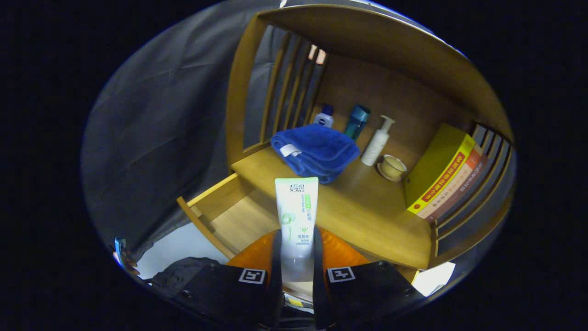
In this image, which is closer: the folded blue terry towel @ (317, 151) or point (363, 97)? The folded blue terry towel @ (317, 151) is the nearer one.
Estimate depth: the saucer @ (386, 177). The saucer @ (386, 177) sits about 45.7 centimeters away.
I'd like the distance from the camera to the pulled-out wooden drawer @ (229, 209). Looks like 37.2 centimeters.
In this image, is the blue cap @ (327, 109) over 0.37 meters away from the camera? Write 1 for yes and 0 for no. 1
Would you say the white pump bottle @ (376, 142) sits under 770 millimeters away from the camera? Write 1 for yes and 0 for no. 1
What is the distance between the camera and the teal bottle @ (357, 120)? It's roughly 46.8 centimeters from the lens.
